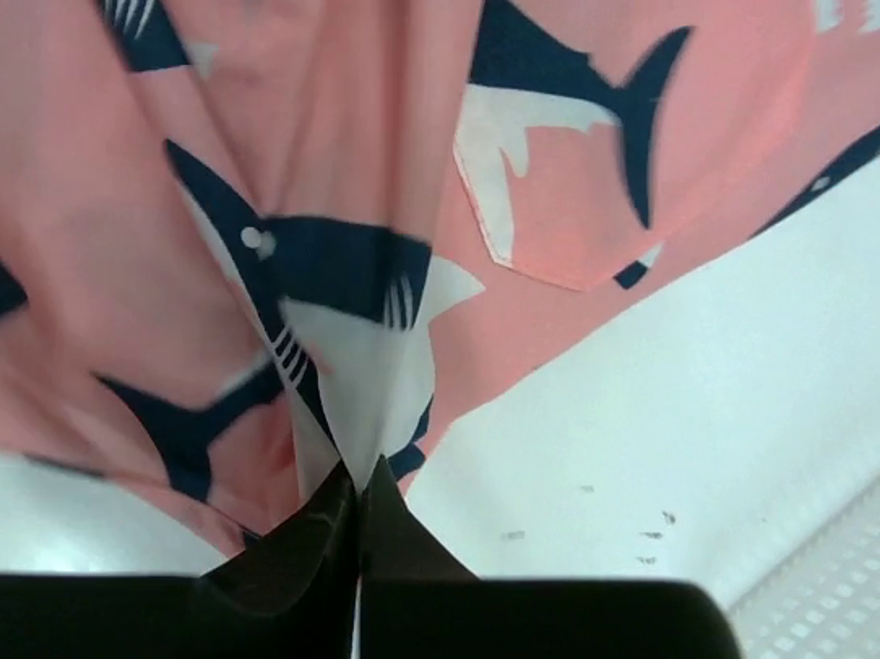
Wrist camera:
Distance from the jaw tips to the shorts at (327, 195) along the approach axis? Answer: 2.5 in.
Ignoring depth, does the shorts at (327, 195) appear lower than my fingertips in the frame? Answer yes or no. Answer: No.
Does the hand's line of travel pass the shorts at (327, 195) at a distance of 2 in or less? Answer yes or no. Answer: Yes.
